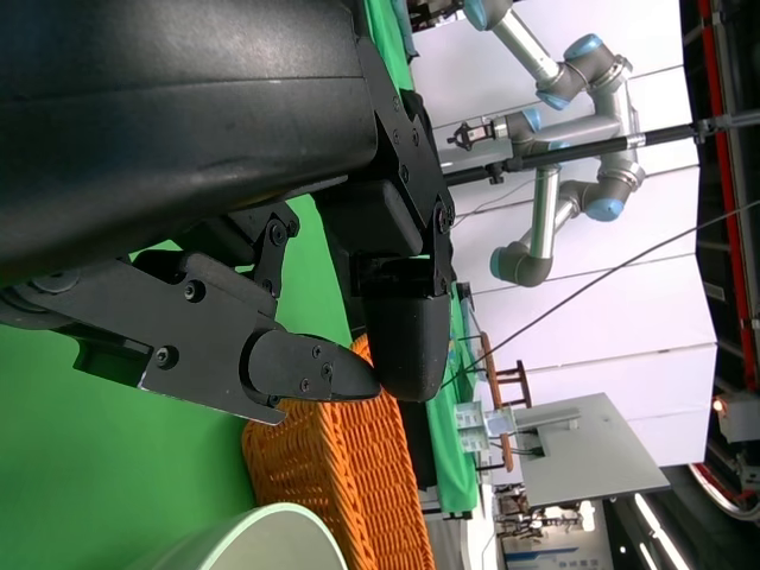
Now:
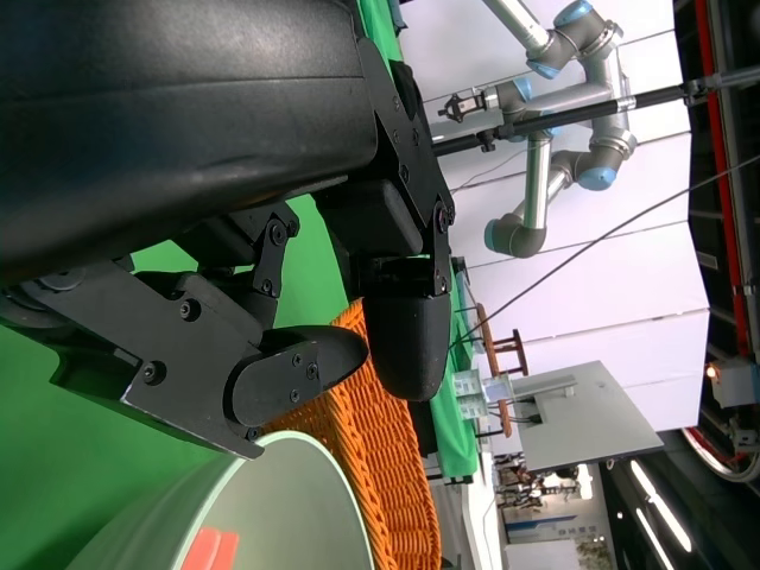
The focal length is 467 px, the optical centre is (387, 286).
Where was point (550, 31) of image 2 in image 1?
[560, 64]
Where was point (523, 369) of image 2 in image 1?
[526, 401]
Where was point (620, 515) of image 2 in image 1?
[623, 550]
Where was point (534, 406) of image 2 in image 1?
[537, 438]
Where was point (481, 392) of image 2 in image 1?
[483, 425]
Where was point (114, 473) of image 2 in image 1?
[98, 528]
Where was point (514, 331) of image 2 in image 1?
[518, 362]
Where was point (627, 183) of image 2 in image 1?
[635, 215]
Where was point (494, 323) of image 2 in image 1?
[498, 355]
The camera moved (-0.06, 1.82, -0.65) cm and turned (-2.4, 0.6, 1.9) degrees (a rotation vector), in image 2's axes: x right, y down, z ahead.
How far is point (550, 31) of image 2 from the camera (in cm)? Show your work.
In image 1: (560, 64)
Lens distortion: small
Corrected for the turn = (560, 64) rotated by (2.4, -0.6, -1.9) degrees = (550, 35)
Disparity in y = 35 - 31 = 4 px, too small to triangulate
Estimated depth ≈ 146.4 cm
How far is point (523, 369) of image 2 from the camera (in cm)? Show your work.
In image 1: (526, 401)
Lens distortion: small
Corrected for the turn = (526, 401) rotated by (2.4, -0.6, -1.9) degrees = (523, 376)
Disparity in y = 376 - 369 = 7 px, too small to triangulate
Estimated depth ≈ 121.9 cm
